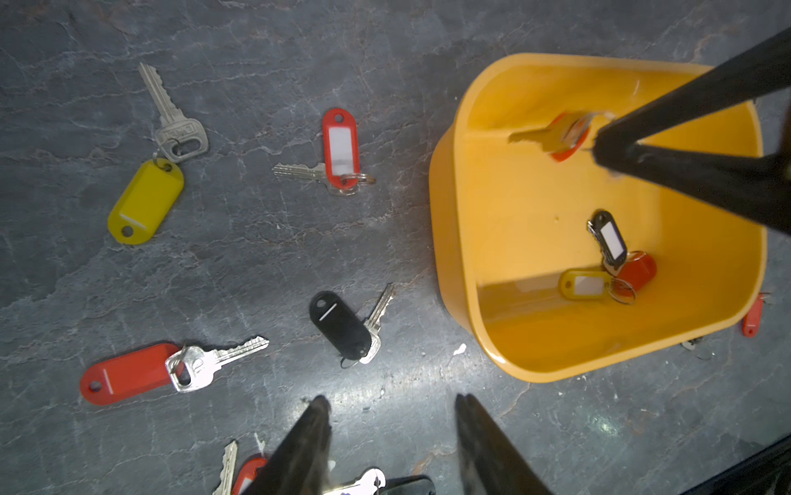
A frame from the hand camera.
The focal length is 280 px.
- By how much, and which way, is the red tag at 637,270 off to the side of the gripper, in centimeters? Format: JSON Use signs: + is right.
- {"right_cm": 21.9}
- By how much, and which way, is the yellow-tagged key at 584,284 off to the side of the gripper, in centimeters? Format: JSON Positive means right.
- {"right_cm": 16.0}
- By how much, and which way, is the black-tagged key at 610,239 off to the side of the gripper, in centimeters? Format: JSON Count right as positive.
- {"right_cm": 18.7}
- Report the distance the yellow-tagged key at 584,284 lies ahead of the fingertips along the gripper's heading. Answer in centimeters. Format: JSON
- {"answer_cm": 13.2}
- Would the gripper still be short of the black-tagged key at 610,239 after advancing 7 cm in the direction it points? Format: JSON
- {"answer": true}
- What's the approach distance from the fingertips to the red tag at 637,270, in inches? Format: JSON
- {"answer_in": 5.9}
